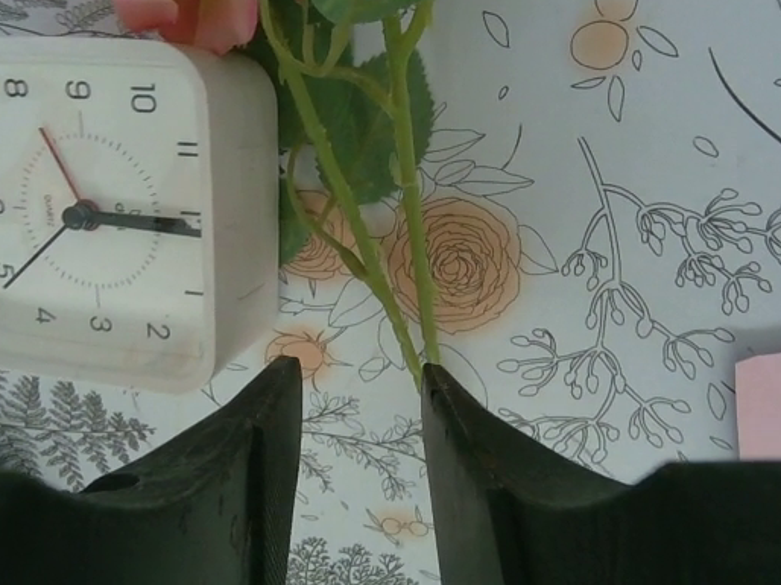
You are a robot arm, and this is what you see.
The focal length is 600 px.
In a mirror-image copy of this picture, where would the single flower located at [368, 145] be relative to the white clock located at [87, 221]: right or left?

left

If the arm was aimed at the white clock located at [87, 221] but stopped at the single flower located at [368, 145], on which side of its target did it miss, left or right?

right

